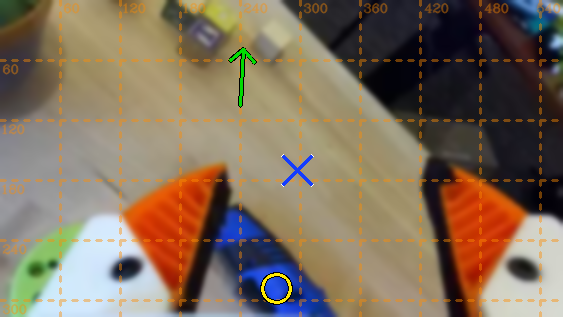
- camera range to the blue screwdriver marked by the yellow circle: 32.6 cm
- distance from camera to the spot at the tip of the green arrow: 46.5 cm
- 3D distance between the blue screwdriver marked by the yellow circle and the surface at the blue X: 14.0 cm
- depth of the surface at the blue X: 43.3 cm
